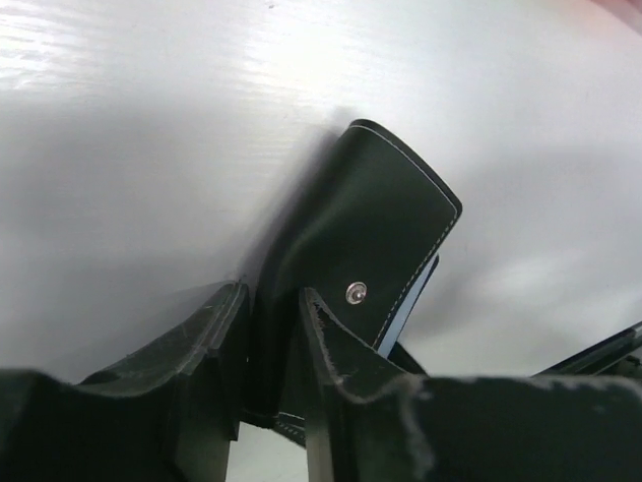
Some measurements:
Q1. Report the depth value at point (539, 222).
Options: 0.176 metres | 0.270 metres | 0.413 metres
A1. 0.270 metres

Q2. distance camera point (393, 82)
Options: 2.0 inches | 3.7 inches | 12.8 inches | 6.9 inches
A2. 6.9 inches

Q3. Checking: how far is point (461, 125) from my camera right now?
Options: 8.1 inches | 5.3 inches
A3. 8.1 inches

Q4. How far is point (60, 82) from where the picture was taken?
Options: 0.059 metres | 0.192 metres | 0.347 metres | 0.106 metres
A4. 0.106 metres

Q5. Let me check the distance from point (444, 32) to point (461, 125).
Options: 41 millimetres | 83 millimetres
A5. 41 millimetres

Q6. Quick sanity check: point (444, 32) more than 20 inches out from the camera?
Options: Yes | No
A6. No

